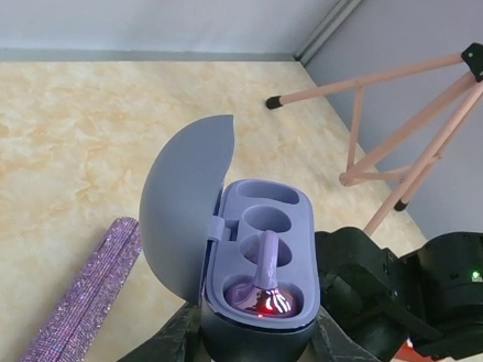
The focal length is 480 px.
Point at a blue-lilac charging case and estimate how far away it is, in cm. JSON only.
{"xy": [205, 222], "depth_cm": 11.4}
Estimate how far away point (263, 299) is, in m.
0.104
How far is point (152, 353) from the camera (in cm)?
9.7
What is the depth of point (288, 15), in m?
0.839
